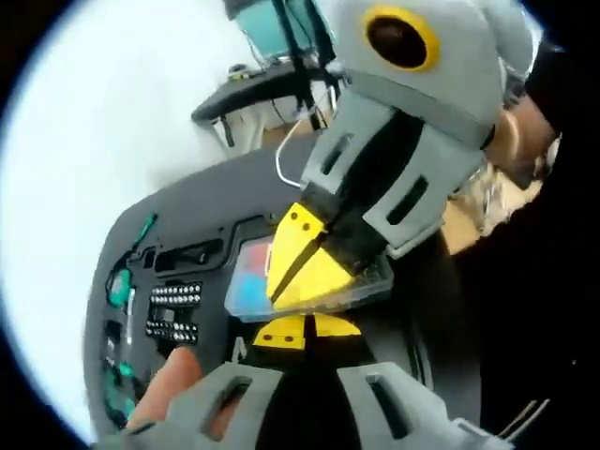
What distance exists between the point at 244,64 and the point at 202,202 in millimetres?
1366

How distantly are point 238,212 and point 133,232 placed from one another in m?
0.275

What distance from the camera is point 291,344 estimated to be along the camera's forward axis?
2.83 inches

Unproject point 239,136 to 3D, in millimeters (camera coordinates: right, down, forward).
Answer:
(-495, -677, 1357)

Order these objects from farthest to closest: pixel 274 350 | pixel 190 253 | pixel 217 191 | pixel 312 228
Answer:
pixel 217 191 → pixel 190 253 → pixel 312 228 → pixel 274 350

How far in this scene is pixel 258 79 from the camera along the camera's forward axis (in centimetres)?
77.7

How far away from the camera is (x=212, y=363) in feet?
0.367

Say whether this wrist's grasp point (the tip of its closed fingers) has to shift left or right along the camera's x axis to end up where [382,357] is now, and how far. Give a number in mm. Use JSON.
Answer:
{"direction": "right", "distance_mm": 51}

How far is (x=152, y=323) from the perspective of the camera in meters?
0.140

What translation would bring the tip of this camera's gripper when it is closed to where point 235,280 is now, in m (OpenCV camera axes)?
(-0.049, -0.009, 0.014)

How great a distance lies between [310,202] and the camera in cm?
9.9

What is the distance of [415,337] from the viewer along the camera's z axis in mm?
99

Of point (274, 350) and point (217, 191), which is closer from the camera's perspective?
point (274, 350)

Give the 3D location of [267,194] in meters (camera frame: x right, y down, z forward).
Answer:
(-0.046, -0.039, 0.246)

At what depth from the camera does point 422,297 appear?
126mm

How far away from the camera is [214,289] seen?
0.151m

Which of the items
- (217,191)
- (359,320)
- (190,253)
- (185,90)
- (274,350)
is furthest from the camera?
(185,90)

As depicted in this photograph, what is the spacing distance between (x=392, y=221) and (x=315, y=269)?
0.133 ft

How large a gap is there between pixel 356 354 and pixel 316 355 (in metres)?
0.016

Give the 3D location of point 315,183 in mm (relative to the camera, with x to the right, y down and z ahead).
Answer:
(6, -21, 99)

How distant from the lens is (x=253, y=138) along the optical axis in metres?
1.688

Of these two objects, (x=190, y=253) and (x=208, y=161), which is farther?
(x=208, y=161)

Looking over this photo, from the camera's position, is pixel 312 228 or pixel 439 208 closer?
pixel 439 208

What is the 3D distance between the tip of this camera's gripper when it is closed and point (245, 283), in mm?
43

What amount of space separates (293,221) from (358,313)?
0.076m

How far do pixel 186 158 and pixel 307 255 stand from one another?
0.928 m

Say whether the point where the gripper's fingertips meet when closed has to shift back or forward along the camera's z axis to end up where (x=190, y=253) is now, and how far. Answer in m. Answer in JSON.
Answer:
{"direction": "forward", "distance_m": 0.054}
